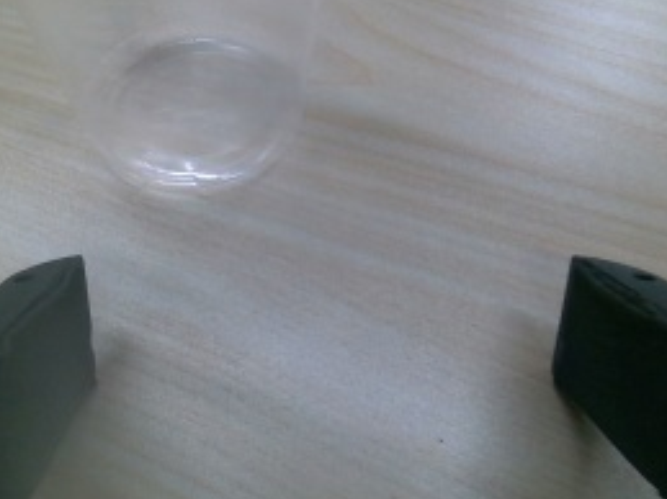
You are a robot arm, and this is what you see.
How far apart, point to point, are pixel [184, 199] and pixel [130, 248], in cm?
1.6 centimeters
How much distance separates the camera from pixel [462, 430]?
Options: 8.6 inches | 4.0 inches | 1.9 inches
4.0 inches
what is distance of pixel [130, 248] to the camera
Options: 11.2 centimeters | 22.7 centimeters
11.2 centimeters
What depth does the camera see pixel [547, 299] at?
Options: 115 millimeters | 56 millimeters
115 millimeters
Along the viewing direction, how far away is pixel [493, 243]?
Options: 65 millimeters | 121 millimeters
121 millimeters
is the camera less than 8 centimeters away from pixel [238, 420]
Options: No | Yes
No
